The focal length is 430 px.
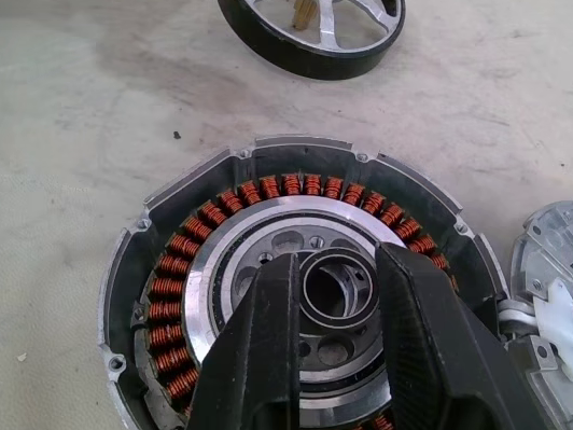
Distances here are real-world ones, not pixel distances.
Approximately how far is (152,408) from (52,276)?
0.04 metres

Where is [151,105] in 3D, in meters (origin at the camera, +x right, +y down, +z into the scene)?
(-0.045, -0.036, 0.142)

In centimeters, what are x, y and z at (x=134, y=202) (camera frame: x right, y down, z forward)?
(-4.4, -0.4, 12.3)

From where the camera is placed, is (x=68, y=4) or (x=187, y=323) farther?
(x=68, y=4)

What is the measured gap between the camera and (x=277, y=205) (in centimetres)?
11.3

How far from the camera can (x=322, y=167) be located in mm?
125

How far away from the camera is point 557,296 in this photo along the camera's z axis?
10.4 cm

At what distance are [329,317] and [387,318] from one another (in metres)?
0.02

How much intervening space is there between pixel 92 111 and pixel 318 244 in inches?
3.41

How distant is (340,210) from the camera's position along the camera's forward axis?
0.11 metres

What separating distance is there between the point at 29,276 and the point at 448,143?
0.14 metres

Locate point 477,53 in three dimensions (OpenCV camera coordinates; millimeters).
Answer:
(82, -70, 180)

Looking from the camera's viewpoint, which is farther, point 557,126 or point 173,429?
point 557,126

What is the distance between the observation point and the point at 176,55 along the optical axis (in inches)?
6.08

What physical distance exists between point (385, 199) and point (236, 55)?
81 millimetres

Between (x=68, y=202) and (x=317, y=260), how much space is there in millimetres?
73

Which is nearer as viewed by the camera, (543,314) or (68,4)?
(543,314)

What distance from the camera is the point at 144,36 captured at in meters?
0.16

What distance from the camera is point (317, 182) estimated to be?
0.12 meters

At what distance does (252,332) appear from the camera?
0.06 m

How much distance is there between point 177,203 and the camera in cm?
10.6
